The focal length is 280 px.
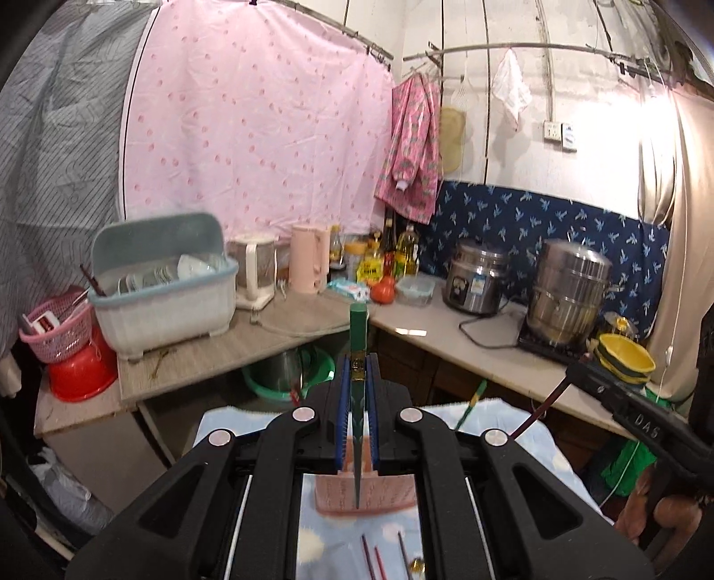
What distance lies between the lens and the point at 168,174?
24.90 inches

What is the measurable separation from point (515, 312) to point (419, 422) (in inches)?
49.04

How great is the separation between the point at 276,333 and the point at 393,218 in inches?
33.36

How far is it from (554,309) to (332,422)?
2.898ft

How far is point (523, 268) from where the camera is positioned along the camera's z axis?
109.1 centimetres

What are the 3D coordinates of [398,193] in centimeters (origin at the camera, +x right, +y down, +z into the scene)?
(19.6, -46.8, 126.8)

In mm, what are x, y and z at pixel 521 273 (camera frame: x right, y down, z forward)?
(753, -77, 1105)

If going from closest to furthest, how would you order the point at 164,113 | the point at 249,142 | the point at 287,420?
the point at 287,420 → the point at 164,113 → the point at 249,142

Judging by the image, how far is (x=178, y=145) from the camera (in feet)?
2.004

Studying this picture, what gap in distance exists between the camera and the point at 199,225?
2.259 feet

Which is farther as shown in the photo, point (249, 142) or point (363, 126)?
point (363, 126)

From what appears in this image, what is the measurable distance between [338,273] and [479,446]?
3.739 feet

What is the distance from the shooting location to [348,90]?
1.000 meters

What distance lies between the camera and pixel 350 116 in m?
1.071

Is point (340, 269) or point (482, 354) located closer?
point (482, 354)

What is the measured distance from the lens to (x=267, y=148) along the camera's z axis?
841mm

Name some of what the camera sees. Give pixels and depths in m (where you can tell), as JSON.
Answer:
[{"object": "green chopstick", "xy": [358, 330]}, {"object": "blue cloth", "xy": [223, 424]}, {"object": "pink holder", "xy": [333, 495], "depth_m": 0.299}]

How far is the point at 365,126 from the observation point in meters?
1.161
